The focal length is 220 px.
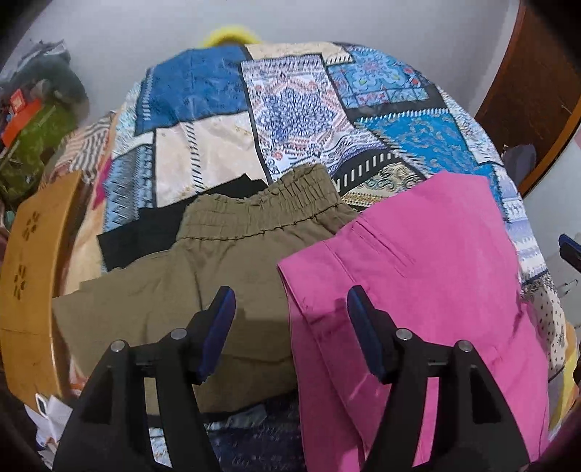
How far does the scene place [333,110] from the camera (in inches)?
14.05

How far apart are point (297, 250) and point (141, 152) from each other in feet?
0.916

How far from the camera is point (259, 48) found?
365 millimetres

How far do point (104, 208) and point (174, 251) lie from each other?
153 millimetres

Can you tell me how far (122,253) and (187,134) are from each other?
204 mm

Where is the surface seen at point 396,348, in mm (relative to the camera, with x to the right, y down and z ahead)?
(38, 42, 67)

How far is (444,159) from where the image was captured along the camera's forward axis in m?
0.220

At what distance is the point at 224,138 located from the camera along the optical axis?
0.313 meters

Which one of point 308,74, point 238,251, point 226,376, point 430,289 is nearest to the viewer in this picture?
point 430,289

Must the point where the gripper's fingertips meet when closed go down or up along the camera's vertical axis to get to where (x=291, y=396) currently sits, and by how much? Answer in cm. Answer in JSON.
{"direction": "down", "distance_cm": 9.8}

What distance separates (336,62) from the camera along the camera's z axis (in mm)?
355

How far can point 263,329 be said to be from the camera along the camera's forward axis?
0.166 m

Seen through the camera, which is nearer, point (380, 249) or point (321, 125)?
point (380, 249)

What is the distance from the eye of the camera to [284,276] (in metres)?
0.179

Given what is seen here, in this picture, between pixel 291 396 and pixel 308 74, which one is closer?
pixel 291 396

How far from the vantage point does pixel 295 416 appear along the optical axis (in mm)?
136

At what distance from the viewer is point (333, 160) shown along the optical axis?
276 millimetres

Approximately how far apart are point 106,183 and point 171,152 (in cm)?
11.6

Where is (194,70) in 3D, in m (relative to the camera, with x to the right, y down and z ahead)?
(-0.184, -0.310, 0.309)

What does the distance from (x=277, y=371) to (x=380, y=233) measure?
0.449 feet

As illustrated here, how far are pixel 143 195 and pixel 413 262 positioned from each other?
0.312 meters

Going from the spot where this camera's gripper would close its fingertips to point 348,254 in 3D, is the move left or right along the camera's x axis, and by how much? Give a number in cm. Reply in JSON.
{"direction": "right", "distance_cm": 4.5}

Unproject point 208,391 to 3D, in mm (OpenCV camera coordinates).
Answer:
(-71, 135, 146)

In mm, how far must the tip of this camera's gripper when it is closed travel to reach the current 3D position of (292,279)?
42

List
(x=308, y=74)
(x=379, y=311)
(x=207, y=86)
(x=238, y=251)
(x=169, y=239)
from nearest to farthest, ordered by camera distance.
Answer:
(x=379, y=311), (x=238, y=251), (x=169, y=239), (x=207, y=86), (x=308, y=74)

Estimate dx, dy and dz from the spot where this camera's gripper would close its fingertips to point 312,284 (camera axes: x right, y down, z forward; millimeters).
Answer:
(16, 3, 33)

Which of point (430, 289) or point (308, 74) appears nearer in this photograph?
point (430, 289)
